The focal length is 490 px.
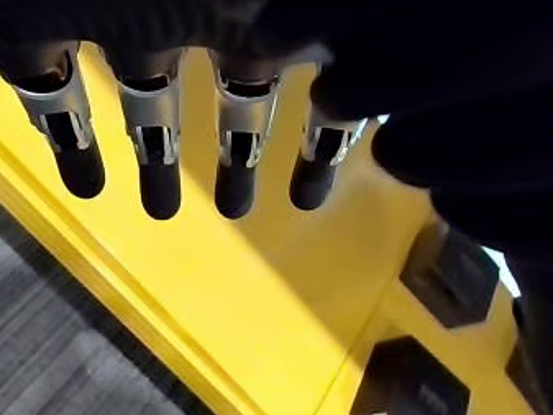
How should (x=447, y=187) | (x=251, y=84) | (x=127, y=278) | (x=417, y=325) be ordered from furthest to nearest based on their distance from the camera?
(x=417, y=325) → (x=127, y=278) → (x=251, y=84) → (x=447, y=187)

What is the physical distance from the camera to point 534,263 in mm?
69

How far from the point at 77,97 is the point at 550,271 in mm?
112

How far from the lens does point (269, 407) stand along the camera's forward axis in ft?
1.411

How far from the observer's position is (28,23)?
7.7 centimetres

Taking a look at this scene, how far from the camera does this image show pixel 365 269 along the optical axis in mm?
555

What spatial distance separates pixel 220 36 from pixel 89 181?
92 millimetres

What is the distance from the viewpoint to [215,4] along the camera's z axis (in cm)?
7.0

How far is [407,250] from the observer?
60.7 centimetres

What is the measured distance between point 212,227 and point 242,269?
1.94 inches

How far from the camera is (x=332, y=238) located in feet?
1.790

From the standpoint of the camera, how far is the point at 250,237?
0.489m

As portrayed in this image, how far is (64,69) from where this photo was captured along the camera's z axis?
116 mm

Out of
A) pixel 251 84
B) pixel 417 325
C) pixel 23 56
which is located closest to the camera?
pixel 23 56

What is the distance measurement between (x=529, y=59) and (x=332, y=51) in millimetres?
24

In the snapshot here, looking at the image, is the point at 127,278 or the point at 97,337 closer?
the point at 127,278

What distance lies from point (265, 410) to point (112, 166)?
0.256 metres

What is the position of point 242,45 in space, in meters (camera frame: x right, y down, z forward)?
(-0.005, -0.023, 0.076)

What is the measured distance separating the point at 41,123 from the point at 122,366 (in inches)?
20.29

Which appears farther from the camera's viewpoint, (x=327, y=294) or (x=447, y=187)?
(x=327, y=294)

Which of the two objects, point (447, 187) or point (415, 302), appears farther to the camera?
point (415, 302)

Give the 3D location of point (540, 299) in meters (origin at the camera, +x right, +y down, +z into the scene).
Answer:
(0.039, 0.014, 0.075)

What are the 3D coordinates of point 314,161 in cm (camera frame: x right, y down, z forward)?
(1.1, -1.3, 15.1)
